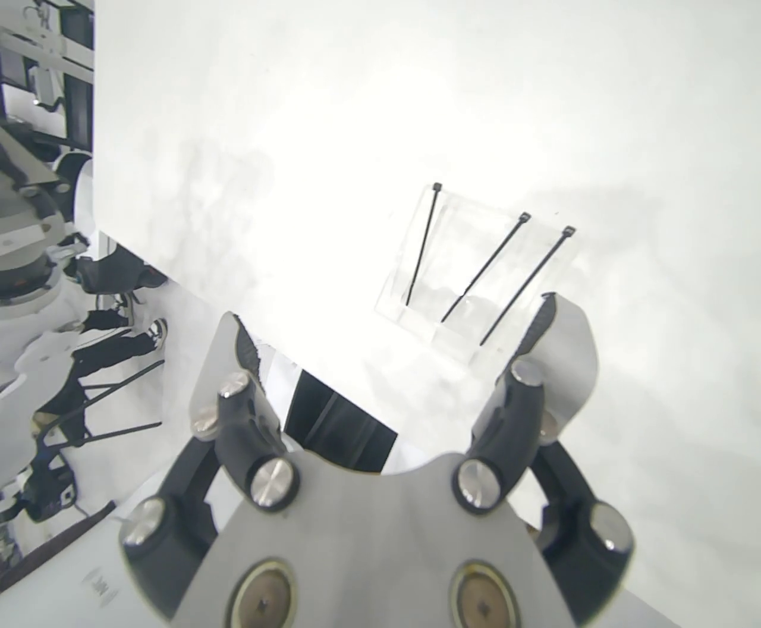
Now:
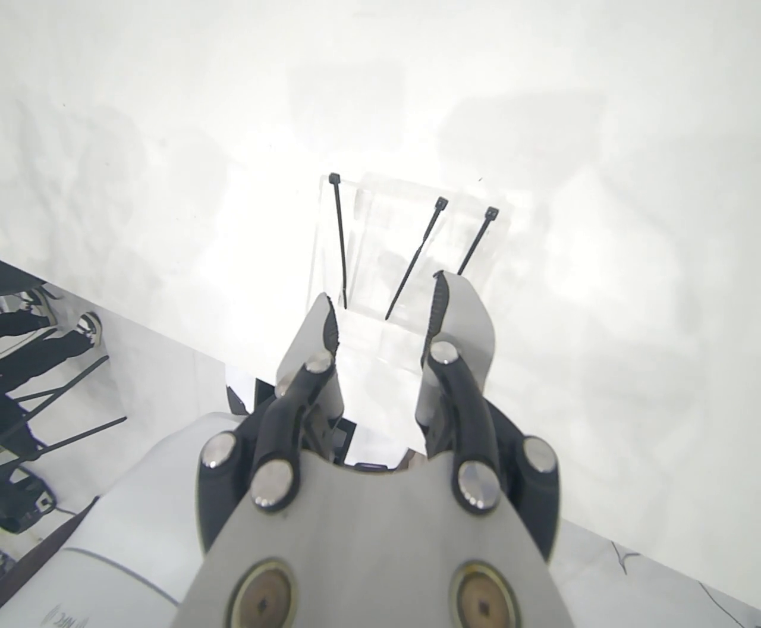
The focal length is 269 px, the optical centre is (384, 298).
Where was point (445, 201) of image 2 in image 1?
[527, 215]
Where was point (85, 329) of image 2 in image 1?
[154, 333]
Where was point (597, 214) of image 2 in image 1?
[670, 247]
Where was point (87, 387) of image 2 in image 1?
[138, 387]
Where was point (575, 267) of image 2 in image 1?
[648, 295]
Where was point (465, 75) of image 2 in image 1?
[546, 132]
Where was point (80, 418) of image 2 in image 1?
[123, 416]
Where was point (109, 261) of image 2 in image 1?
[221, 262]
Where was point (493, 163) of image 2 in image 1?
[567, 199]
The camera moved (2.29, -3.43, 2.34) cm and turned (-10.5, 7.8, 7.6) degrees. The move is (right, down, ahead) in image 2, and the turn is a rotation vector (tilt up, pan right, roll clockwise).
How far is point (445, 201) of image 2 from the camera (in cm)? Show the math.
Match in image 1: (527, 215)
Lens distortion: small
Corrected for the turn = (527, 215) rotated by (10.5, -7.8, -7.6) degrees = (477, 147)
Shift in y = 147 - 201 = -54 px
Pixels from centre = 147 - 298 = -151 px
Depth = (focal length × move down - pixels from centre × move ahead) / shift = (269 × (-3.43) - (-151) × 2.34) / (-54) = (-922.67 - (-353.34)) / (-54) = -569.33 / (-54) = 10.5 cm
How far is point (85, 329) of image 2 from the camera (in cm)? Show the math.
Match in image 1: (154, 333)
Lens distortion: too large to triangulate
Estimated depth ≈ 151.3 cm
